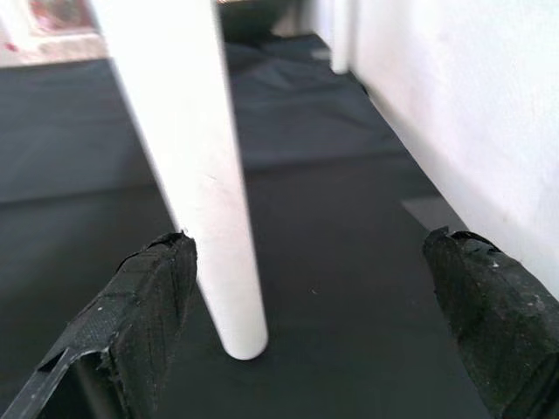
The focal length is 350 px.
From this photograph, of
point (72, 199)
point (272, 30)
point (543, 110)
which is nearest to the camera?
point (543, 110)

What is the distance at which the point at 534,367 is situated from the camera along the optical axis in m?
0.063

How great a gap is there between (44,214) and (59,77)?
544 millimetres

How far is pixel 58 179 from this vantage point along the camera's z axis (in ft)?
1.288

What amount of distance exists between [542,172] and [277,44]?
2.098 feet

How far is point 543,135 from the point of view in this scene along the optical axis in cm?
25.8

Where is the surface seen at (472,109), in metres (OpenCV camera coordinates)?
(0.180, -0.091, 0.333)

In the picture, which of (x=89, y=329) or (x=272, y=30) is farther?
(x=272, y=30)

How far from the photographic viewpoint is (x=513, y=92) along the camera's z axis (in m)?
0.282

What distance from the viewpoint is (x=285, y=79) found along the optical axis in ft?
1.883

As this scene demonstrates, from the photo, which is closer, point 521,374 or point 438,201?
point 521,374

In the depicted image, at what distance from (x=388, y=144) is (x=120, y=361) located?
0.368m

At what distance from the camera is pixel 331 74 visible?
575 millimetres

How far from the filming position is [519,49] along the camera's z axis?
0.887 ft

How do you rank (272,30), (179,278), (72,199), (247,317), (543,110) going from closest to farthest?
(179,278), (247,317), (543,110), (72,199), (272,30)

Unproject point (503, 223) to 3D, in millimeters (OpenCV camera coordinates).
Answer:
(193, 15, 309)

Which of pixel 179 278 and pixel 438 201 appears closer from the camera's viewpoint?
pixel 179 278

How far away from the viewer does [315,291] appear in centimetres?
23.2

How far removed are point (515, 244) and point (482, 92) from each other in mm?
137

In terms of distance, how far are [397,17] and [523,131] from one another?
0.876ft

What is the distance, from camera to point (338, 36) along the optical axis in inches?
23.81

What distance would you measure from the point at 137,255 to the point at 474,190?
1.118 ft

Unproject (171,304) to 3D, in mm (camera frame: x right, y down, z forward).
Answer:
(-26, 23, 83)
